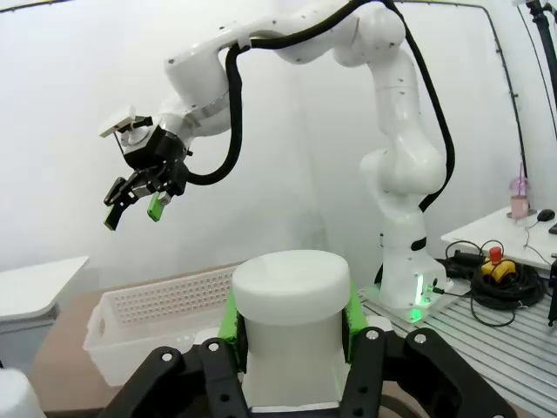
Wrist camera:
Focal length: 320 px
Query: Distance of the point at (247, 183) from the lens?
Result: 1.42 m
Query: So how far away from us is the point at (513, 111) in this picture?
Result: 2.10 m
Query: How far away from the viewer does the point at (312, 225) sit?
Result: 1.58 m
